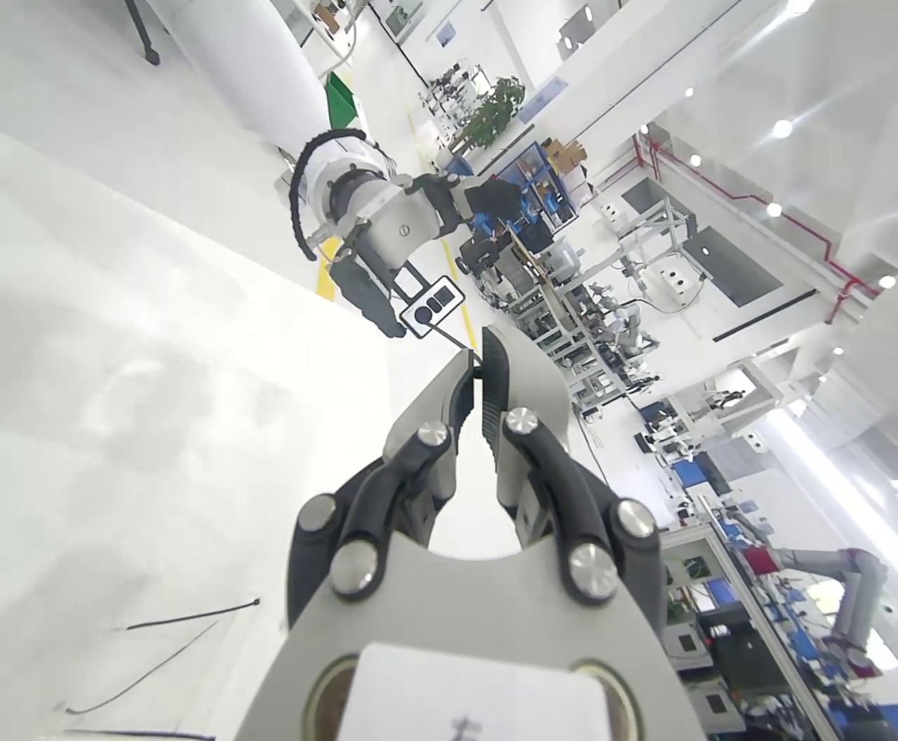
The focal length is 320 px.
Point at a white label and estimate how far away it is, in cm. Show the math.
Location: (407, 693)
Endpoints: (351, 692), (603, 692)
Span in pixels = 603 − 351 = 252 px
Actual span ≈ 3.6 cm
Depth = focal length × actual span / span in pixels = 320 × 3.6 / 252 = 4.6 cm
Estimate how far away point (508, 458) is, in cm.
8.8
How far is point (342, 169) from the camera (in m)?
0.271
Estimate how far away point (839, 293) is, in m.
4.470
